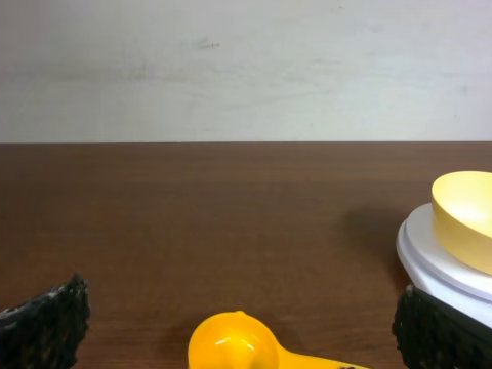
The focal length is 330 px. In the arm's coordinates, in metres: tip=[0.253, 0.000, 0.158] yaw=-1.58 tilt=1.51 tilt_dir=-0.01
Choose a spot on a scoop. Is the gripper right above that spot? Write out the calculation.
Scoop: pixel (234, 343)
Where the gripper would land: below the picture
Offset right in the picture ≈ -0.011 m
Offset up in the picture ≈ 0.091 m
Picture right, in the arm's axes = (cos(yaw), sin(yaw)) = (cos(-1.58), sin(-1.58)) = (-0.009, -1.000)
Picture up, in the arm's axes = (-sin(yaw), cos(yaw)) = (1.000, -0.009)
Move = offset right × picture right + offset up × picture up = -0.011 × (-0.009, -1.000) + 0.091 × (1.000, -0.009) = (0.091, 0.010) m
New position = tip + move = (0.253, 0.000) + (0.091, 0.010) = (0.344, 0.010) m
Length of the move = √(0.091² + 0.010²) = 0.092 m
Lined up (within 0.02 m)? 0.092 ≥ 0.02, so no
